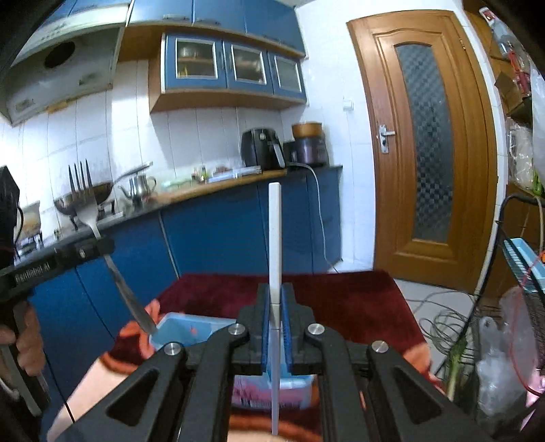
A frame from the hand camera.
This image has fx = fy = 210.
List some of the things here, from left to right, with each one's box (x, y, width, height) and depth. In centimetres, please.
- silver kettle: [118, 174, 39, 32]; 93.6 cm
- light blue plastic basket: [150, 312, 164, 97]; 18.6 cm
- black air fryer: [241, 128, 45, 43]; 116.9 cm
- brown bowl: [292, 122, 31, 17]; 128.3 cm

